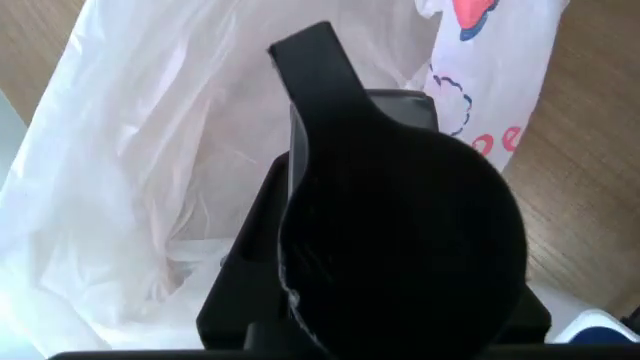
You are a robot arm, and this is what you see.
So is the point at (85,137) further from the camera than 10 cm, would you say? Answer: yes
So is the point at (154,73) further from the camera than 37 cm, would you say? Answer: no
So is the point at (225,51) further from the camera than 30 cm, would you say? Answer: no
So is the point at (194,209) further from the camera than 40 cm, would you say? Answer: no
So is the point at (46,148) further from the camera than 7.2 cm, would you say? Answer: yes
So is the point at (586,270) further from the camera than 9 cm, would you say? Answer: yes
